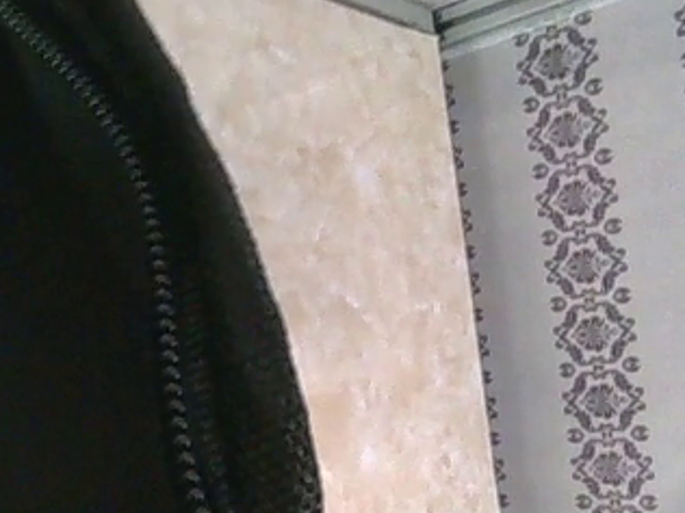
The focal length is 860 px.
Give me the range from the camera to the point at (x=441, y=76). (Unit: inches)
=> 29.8 in
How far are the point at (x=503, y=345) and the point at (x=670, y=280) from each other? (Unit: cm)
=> 15.7 cm
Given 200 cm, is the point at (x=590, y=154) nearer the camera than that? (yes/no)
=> yes
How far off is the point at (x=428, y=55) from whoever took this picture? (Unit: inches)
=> 29.3 in
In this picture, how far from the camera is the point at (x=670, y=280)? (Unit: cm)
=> 72.8 cm
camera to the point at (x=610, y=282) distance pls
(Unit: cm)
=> 75.7 cm
